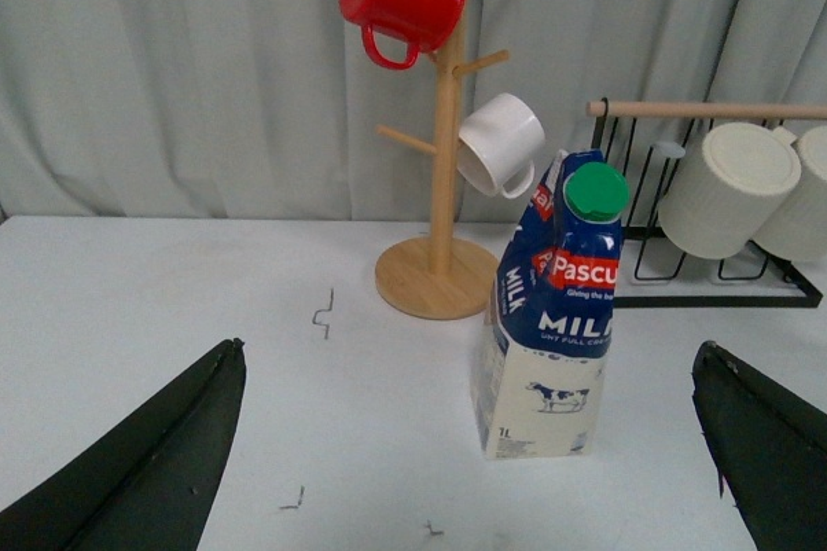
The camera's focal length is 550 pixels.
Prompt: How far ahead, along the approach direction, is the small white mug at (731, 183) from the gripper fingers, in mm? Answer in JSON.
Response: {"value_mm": 303}

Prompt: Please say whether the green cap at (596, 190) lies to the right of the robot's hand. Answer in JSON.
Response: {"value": true}

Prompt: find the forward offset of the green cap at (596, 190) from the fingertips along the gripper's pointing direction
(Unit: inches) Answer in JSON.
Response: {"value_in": 6.8}

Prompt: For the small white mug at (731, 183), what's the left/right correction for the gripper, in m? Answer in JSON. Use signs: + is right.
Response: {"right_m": 0.239}

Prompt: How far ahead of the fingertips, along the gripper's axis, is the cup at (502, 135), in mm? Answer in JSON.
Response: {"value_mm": 370}

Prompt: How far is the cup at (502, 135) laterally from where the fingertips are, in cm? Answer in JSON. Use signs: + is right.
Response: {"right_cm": 7.1}

